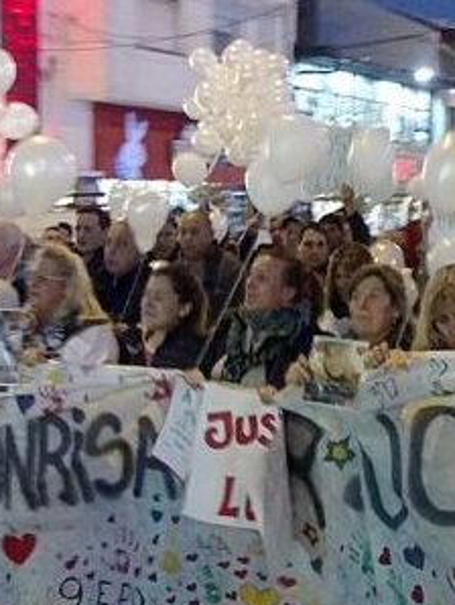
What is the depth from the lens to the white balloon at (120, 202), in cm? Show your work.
Opposite edges: (125, 181), (112, 218)
True size parallel to the image plane ~ 29.1 cm
Size in pixels = sqrt((125 - 112)**2 + (218 - 181)**2) = 39 px
Focal length ~ 1390 px
Depth = focal length * true size / size in pixels = 1390 * 29.1 / 39 = 1037.2 cm
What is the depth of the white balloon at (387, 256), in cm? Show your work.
Opposite edges: (369, 247), (404, 258)
True size parallel to the image plane ~ 24.1 cm
Size in pixels = sqrt((404 - 369)**2 + (258 - 247)**2) = 37 px
Depth = focal length * true size / size in pixels = 1390 * 24.1 / 37 = 905.4 cm
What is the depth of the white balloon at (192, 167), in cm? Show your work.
Opposite edges: (171, 170), (209, 170)
True size parallel to the image plane ~ 31.4 cm
Size in pixels = 209 - 171 = 38 px
Depth = focal length * true size / size in pixels = 1390 * 31.4 / 38 = 1148.6 cm
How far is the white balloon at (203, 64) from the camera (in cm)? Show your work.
Opposite edges: (188, 62), (219, 62)
True size parallel to the image plane ~ 25.4 cm
Size in pixels = 219 - 188 = 31 px
Depth = focal length * true size / size in pixels = 1390 * 25.4 / 31 = 1138.9 cm
